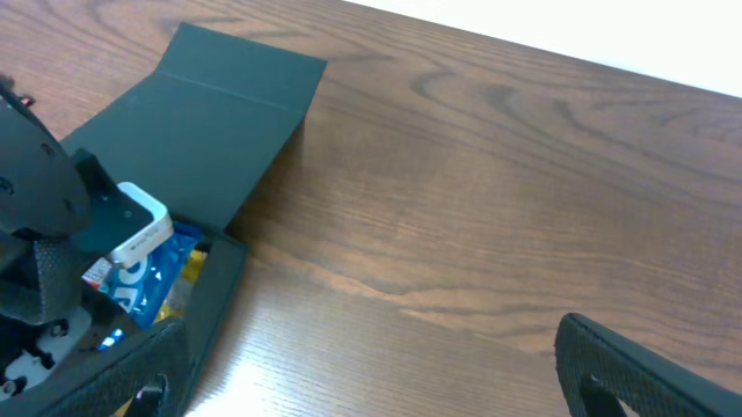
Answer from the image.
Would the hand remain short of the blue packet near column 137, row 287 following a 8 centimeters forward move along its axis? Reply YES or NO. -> YES
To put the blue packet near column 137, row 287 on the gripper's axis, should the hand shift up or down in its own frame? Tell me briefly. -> It's down in the gripper's frame.
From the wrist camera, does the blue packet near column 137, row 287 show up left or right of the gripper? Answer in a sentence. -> Relative to my fingers, the blue packet near column 137, row 287 is on my left.
